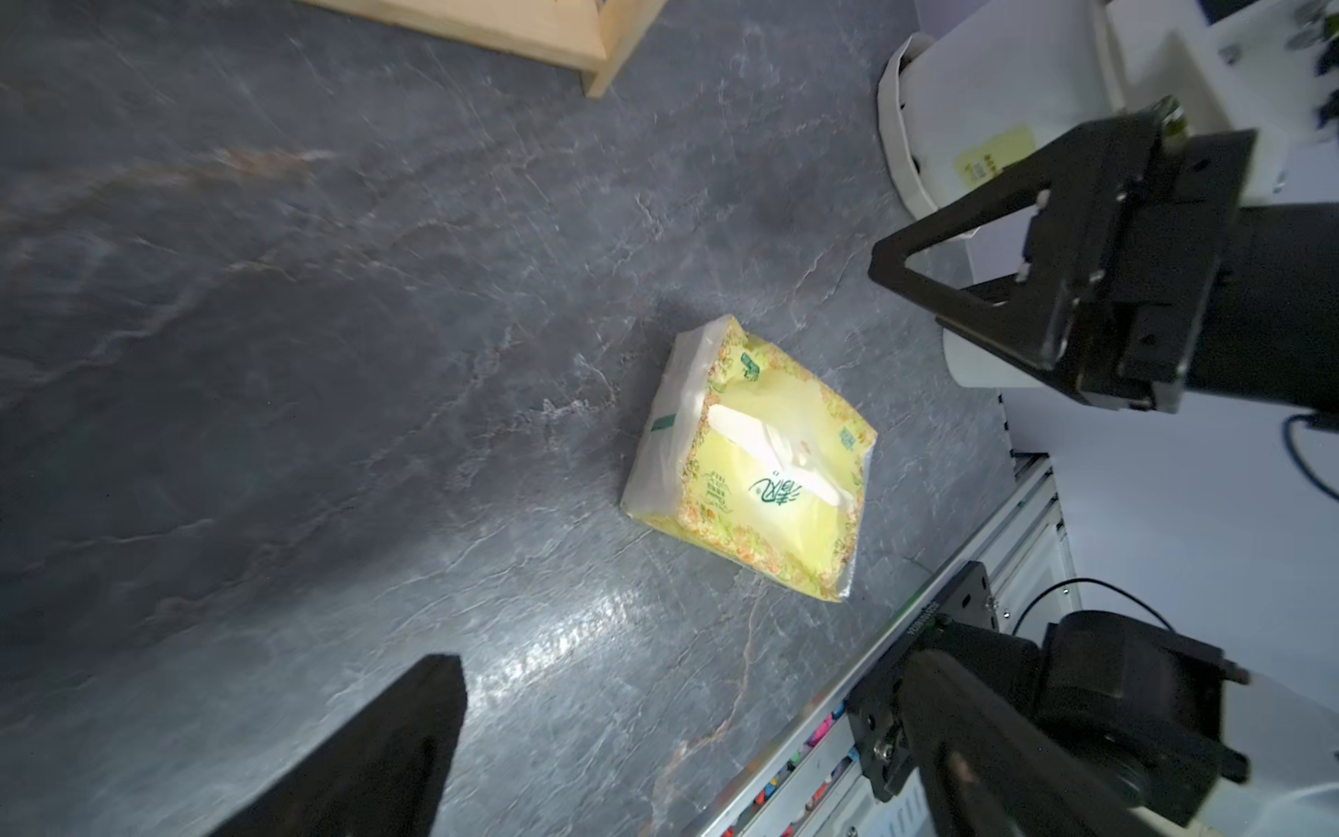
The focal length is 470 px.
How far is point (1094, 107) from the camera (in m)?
0.293
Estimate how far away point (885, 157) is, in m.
0.385
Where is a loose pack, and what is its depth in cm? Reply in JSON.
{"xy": [753, 464], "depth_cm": 21.1}
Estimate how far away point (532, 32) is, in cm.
18.9
